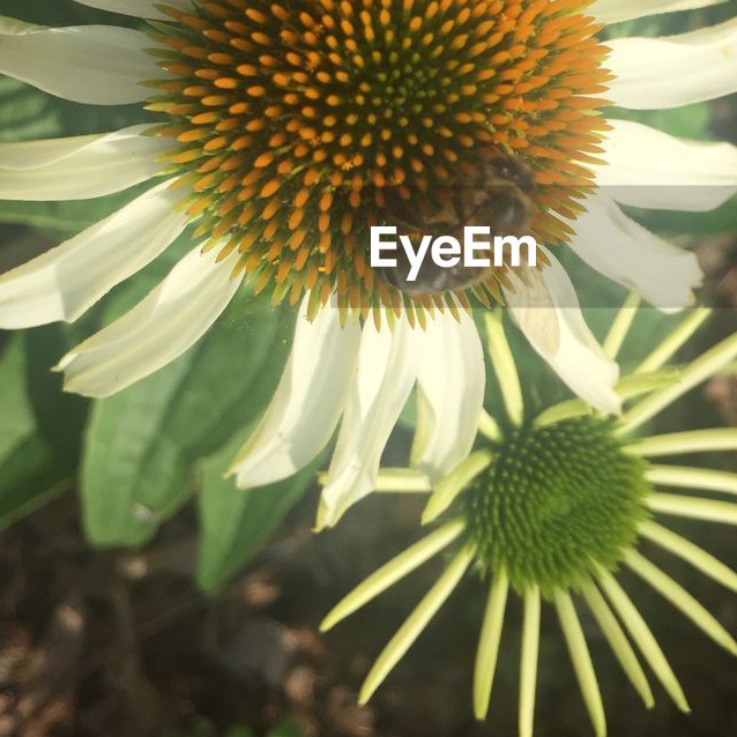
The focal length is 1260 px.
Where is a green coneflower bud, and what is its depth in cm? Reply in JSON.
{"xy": [583, 533], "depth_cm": 12.3}
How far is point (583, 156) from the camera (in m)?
0.120
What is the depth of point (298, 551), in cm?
17.5
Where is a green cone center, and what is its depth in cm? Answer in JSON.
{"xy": [557, 504], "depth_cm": 12.1}
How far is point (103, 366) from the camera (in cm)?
10.6
